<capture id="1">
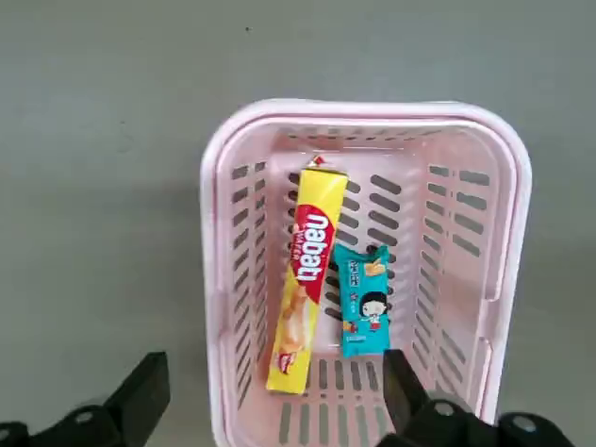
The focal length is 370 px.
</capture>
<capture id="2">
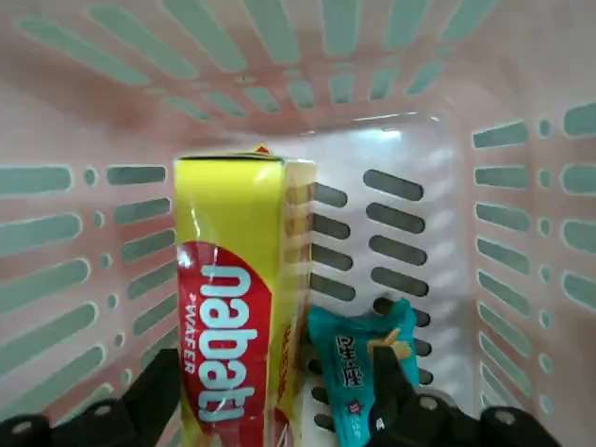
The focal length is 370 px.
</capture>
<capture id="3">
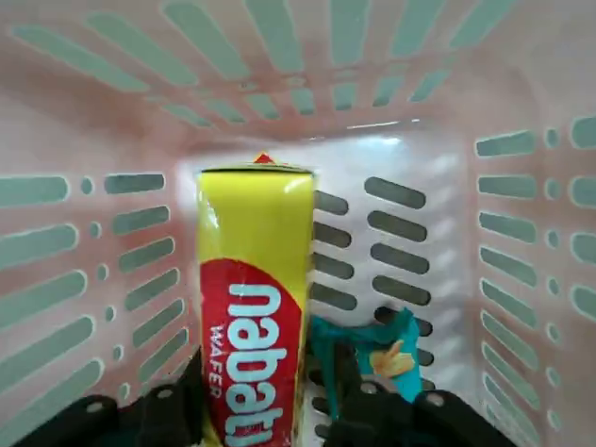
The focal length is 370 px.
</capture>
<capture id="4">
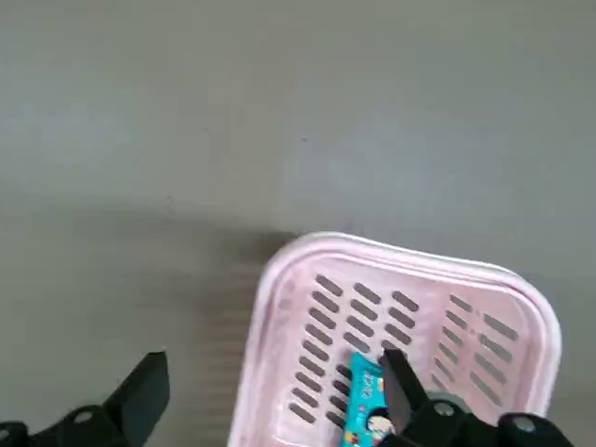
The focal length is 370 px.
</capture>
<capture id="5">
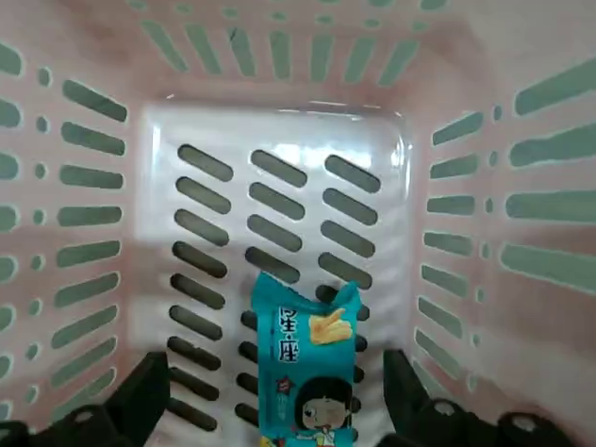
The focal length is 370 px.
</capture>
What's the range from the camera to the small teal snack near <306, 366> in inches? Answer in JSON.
{"value_in": 6.7}
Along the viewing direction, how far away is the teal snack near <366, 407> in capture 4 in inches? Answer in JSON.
{"value_in": 14.1}
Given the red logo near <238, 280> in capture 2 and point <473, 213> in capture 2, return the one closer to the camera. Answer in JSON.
{"value": "red logo near <238, 280> in capture 2"}
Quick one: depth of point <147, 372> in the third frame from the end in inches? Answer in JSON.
{"value_in": 6.4}
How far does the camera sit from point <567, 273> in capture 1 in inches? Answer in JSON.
{"value_in": 15.0}
